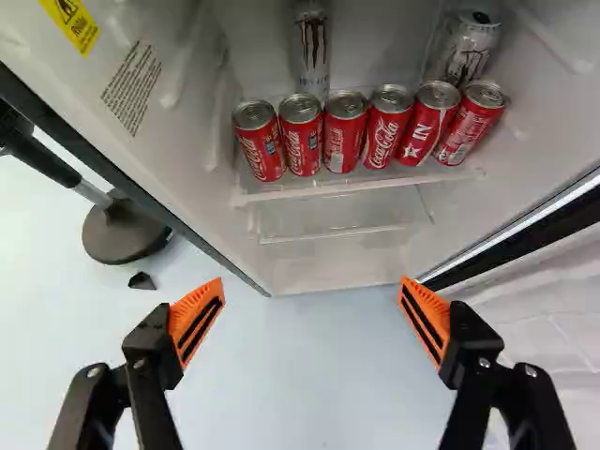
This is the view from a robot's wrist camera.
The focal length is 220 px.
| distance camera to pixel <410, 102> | 27 centimeters |
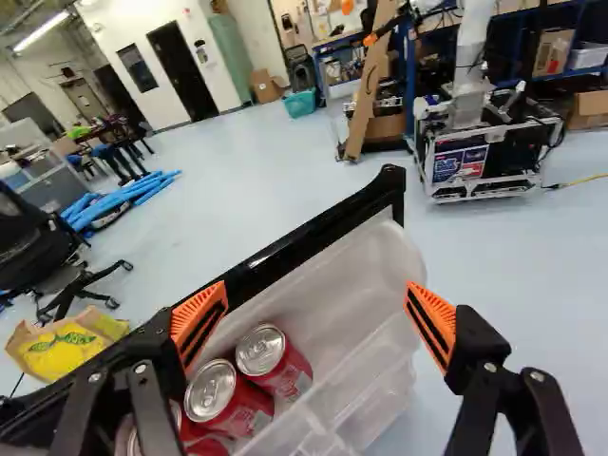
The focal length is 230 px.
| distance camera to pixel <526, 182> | 120 centimeters |
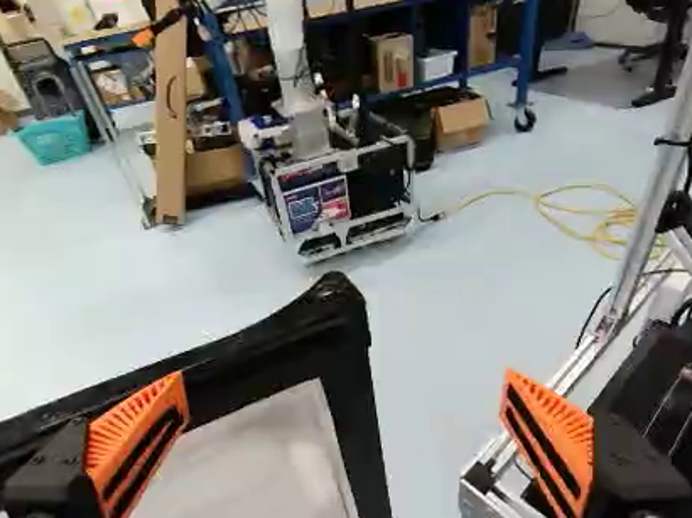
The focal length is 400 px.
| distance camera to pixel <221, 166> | 226 centimeters |
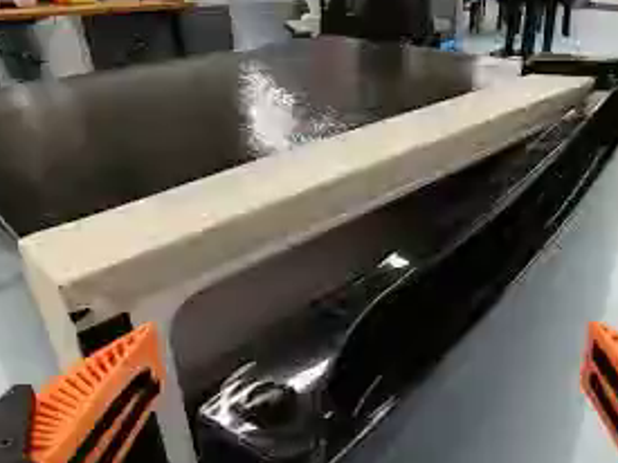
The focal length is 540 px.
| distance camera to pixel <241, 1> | 318 centimeters |
